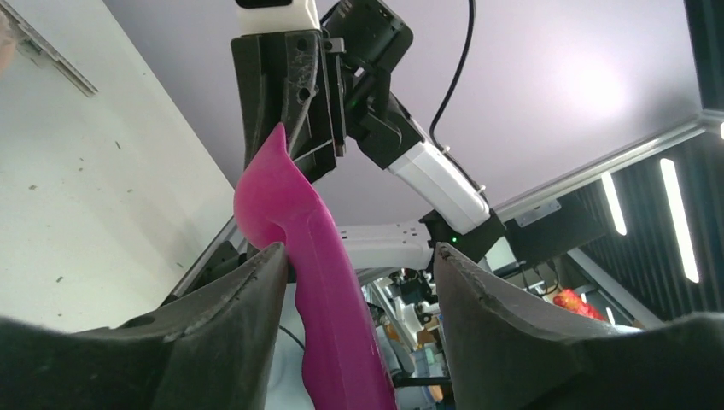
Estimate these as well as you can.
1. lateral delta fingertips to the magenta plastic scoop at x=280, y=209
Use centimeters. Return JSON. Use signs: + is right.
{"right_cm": -3.7}
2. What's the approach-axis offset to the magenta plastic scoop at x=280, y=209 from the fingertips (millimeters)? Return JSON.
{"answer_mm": 26}
